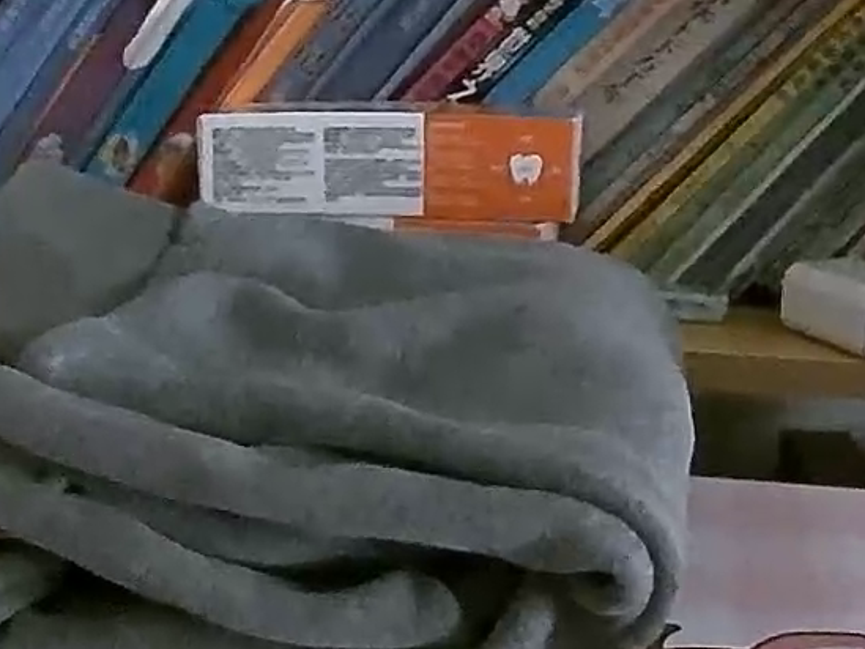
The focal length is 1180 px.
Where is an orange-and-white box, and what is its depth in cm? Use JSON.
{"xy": [452, 161], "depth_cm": 42.8}
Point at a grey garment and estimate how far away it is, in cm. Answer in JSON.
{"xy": [356, 467], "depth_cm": 25.2}
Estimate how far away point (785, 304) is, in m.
0.44
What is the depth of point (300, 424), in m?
0.26
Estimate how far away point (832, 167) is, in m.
0.46
